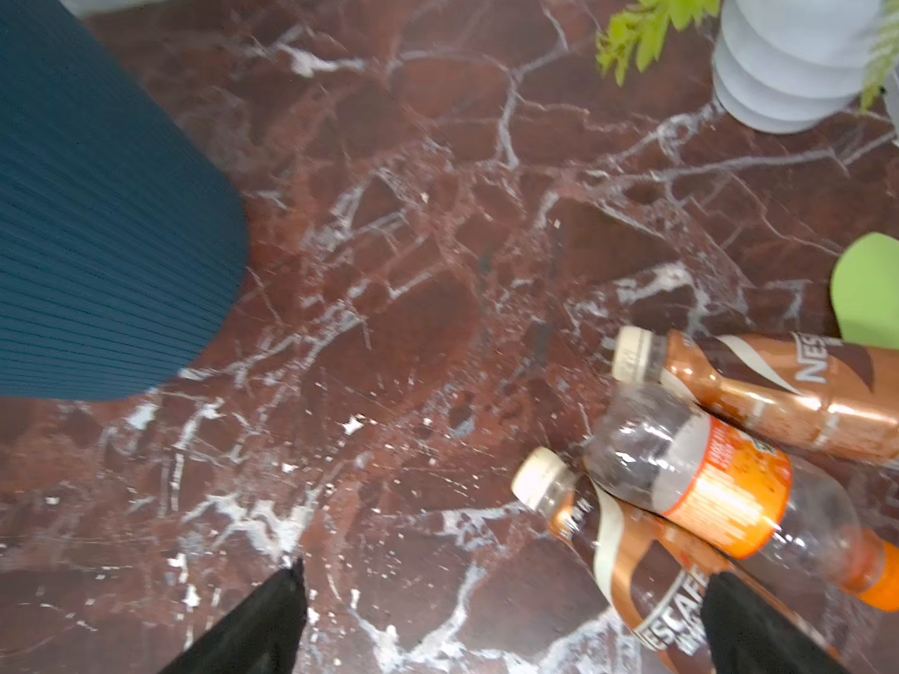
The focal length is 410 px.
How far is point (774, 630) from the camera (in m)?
0.073
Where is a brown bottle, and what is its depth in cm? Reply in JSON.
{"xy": [879, 406], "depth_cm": 19.7}
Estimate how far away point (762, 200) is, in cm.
28.7
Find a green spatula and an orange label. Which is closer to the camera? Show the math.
Green spatula: at (896, 300), depth ≈ 25.7 cm
Orange label: at (729, 507), depth ≈ 19.5 cm
Compare the depths: 19.5 < 25.7
Answer: orange label
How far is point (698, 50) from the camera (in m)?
0.318
